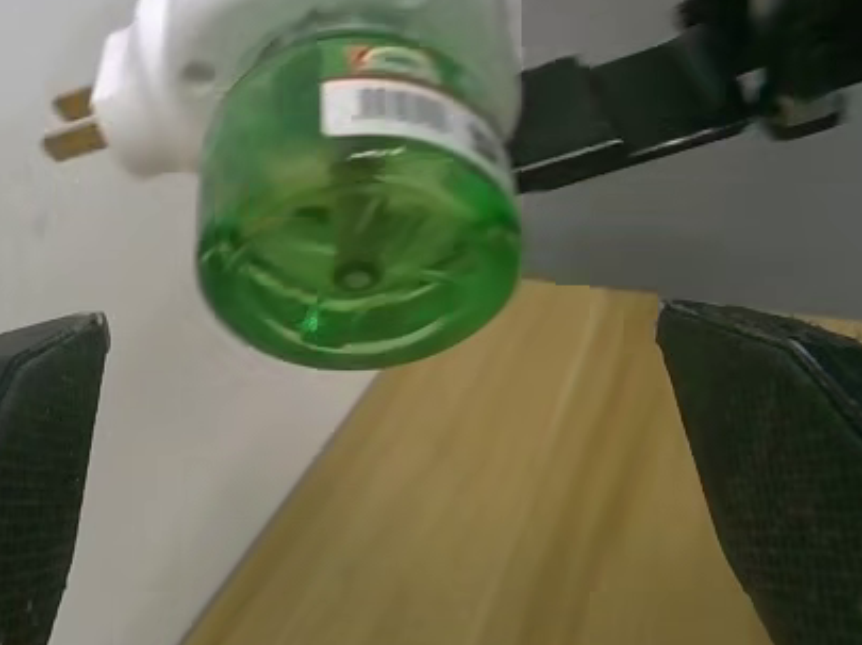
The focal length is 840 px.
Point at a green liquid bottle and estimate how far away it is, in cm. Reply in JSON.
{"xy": [356, 199], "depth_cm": 10.1}
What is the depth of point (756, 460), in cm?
8.3
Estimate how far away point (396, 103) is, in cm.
10.2
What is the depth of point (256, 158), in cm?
10.3
